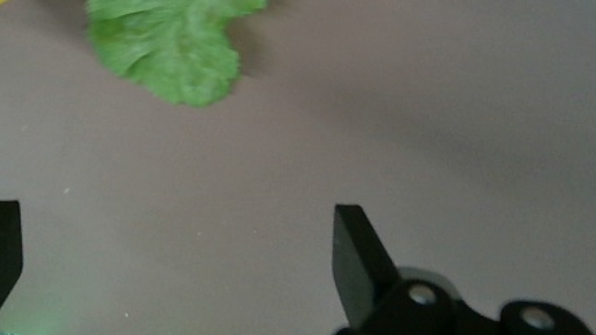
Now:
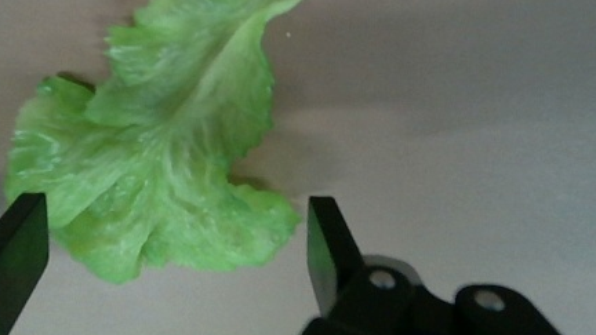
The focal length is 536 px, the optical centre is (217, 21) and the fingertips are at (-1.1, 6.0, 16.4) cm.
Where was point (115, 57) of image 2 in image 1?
out of view
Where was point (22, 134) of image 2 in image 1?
out of view
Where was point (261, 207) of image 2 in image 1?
[224, 62]
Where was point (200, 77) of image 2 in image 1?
out of view
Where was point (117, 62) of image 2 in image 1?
out of view
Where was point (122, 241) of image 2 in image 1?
[133, 46]
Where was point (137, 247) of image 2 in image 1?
[138, 55]
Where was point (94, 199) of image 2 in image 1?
[138, 10]
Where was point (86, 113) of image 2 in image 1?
out of view
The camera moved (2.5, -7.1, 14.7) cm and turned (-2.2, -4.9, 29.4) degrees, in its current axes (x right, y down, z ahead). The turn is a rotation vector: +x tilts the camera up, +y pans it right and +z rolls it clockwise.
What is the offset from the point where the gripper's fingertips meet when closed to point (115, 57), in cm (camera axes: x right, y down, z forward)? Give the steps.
Same point in image 1: out of view, so can't triangulate
Depth by eye ≈ 18.7 cm
Right of the camera = (x − centre x) × depth / focal length = (115 − 217) × 18.7 / 536 = -3.6 cm
Down from the camera = (y − centre y) × depth / focal length = (57 − 21) × 18.7 / 536 = 1.3 cm
From the fingertips = (right, down, depth) − fingertips = (-3.6, 1.3, 18.7) − (-1.1, 6.0, 16.4) = (-2.5, -4.7, 2.3) cm
Between the fingers? no
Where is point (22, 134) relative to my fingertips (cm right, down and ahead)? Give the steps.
Same point in image 1: out of view, so can't triangulate
Depth by eye ≈ 19.8 cm
Right of the camera = (x − centre x) × depth / focal length = (22 − 217) × 19.8 / 536 = -7.2 cm
Down from the camera = (y − centre y) × depth / focal length = (134 − 21) × 19.8 / 536 = 4.2 cm
From the fingertips = (right, down, depth) − fingertips = (-7.2, 4.2, 19.8) − (-1.1, 6.0, 16.4) = (-6.1, -1.8, 3.4) cm
Between the fingers? no
